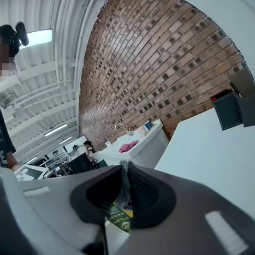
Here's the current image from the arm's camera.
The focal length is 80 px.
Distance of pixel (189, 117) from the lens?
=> about 23 in
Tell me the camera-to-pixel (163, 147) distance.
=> about 29 in
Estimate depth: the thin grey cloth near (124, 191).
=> about 4 in
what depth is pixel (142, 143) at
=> about 23 in
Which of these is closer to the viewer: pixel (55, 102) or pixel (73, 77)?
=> pixel (73, 77)
